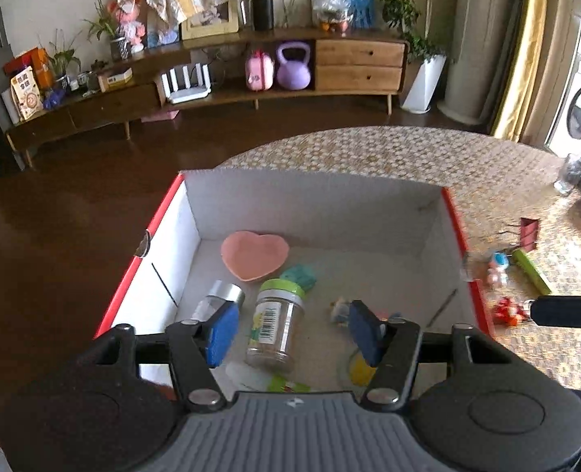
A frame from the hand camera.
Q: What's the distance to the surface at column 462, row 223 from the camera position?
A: 0.399 m
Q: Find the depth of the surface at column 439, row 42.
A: 1.452 m
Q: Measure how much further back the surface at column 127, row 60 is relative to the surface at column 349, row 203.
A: 0.989 m
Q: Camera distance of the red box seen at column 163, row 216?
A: 0.274 m
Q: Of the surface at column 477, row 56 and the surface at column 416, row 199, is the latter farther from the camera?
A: no
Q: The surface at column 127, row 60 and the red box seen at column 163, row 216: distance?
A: 1.609 m
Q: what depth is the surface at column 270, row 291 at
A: 0.281 m
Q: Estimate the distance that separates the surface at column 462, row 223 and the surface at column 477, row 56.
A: 1.642 m
